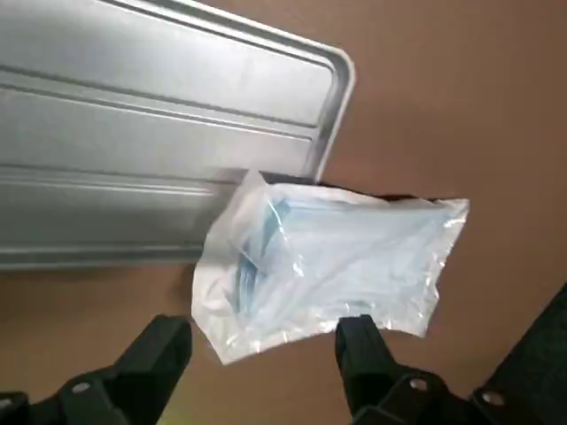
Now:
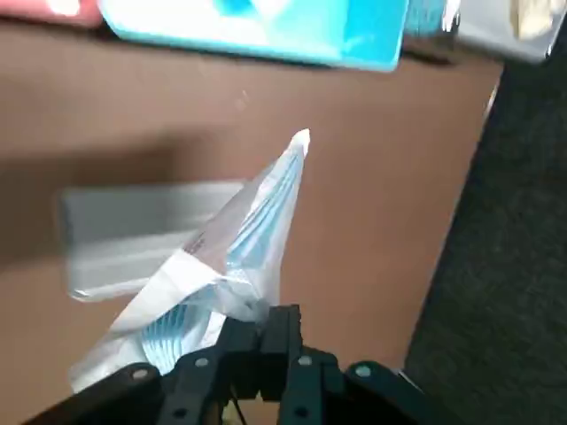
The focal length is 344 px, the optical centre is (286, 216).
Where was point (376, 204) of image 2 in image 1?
[525, 187]
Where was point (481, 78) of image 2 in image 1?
out of view
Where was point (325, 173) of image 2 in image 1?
[480, 100]
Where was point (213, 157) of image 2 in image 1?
out of view
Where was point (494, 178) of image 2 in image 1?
out of view
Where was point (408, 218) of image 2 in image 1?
[554, 222]
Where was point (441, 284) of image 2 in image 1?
[551, 330]
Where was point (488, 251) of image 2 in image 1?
out of view
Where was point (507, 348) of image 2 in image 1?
out of view
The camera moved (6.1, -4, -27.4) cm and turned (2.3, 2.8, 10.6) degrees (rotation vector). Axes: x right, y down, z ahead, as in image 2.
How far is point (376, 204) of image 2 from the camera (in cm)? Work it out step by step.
In image 1: (525, 187)
Lens distortion: small
Corrected for the turn = (525, 187) rotated by (-2.3, -2.8, -10.6) degrees = (492, 161)
Shift in x = 492 - 376 = 116 px
Pixels from centre = 492 - 286 = 206 px
Depth = (focal length * move right - pixels from centre * move ahead) / shift = (344 * 6.1 - 206 * (-27.4)) / 116 = (2098.4 - (-5644.4)) / 116 = 7742.8 / 116 = 66.7 cm
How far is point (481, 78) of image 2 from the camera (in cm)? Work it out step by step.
In image 1: out of view, so can't triangulate
Depth ≈ 67.6 cm
